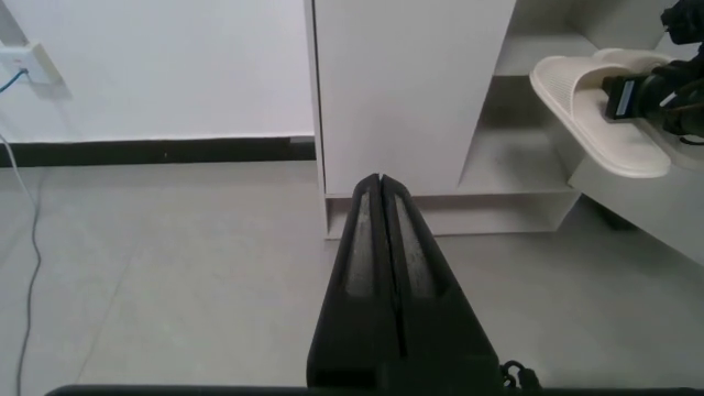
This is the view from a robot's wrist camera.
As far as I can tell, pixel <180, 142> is 31.1 inches from the camera.
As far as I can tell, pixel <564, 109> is 14.6 inches from the camera.
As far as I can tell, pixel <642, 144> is 13.0 inches from the camera.
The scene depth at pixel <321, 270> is 26.3 inches.
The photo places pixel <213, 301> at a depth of 24.5 inches.
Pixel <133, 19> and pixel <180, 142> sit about 10.0 inches from each other.
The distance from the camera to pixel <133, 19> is 24.3 inches.
